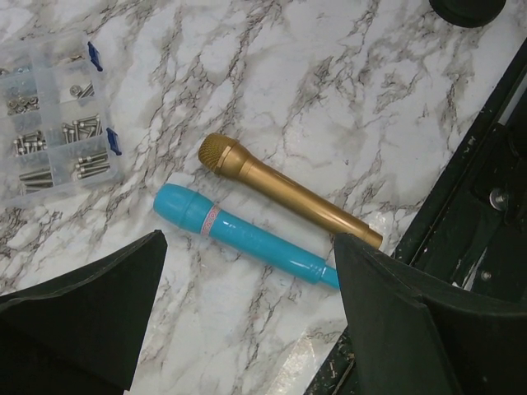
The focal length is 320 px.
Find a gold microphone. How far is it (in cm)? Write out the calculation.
Location: (222, 154)
Edge pixels: (202, 144), (381, 237)
Apparent span = sqrt((381 - 202)**2 + (237 - 144)**2) = 202 px
True span ~ 22.9 cm
Distance = focal length * true span / apparent span = 320 * 22.9 / 202 = 36.3 cm
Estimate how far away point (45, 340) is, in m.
0.070
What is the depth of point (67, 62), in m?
0.425
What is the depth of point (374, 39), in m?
0.451
